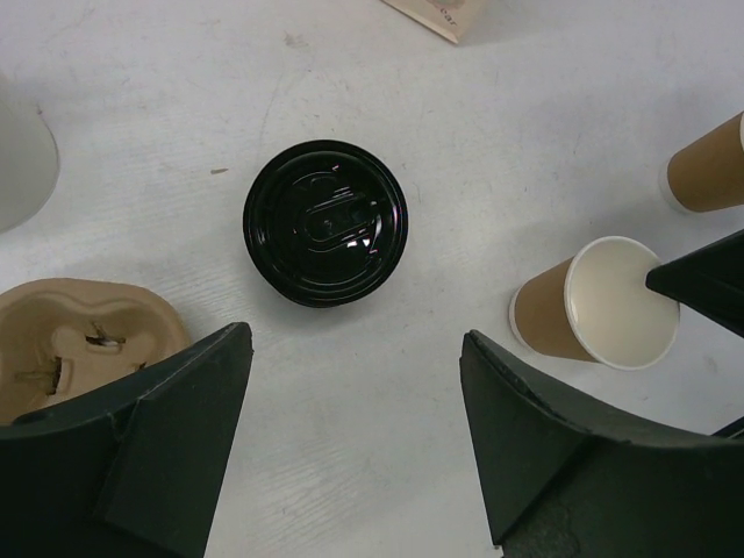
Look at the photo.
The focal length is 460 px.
Coming at the brown pulp cup carrier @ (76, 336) from the side opposite the gripper: is that from the right or left in the image? Format: JSON Answer: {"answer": "left"}
If the image is revealed gradually from the bottom up, which of the lid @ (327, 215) or the brown pulp cup carrier appears last? Format: JSON Answer: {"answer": "the lid"}
Approaching the lid to sweep it over to the brown pulp cup carrier: come at it from the left or right, in camera terms? Format: JSON Answer: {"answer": "right"}
If y coordinates were measured upward from the bottom edge of the photo, which of the brown pulp cup carrier or the lid would have the larger y? Format: JSON Answer: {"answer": "the lid"}
